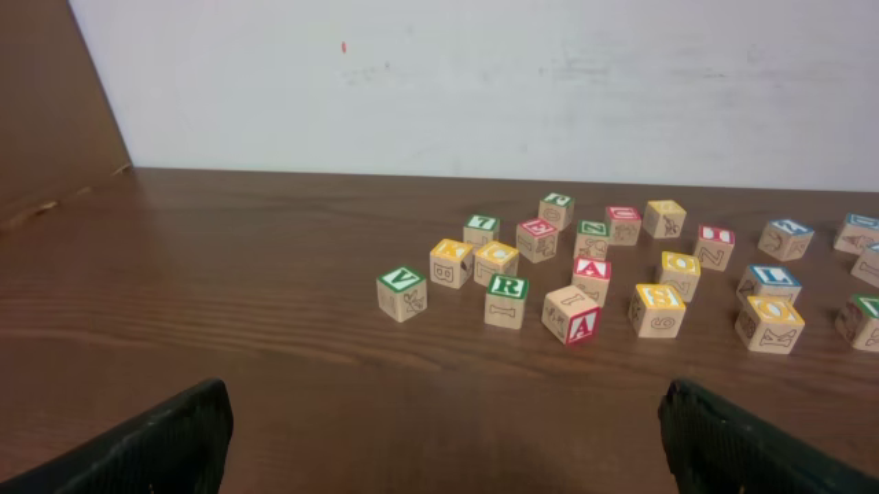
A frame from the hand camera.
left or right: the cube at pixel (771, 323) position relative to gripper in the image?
right

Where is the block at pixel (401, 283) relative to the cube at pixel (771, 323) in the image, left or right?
left

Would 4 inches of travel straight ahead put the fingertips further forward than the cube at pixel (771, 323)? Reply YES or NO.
NO

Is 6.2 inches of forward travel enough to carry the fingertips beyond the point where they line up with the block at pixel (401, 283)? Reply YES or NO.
NO

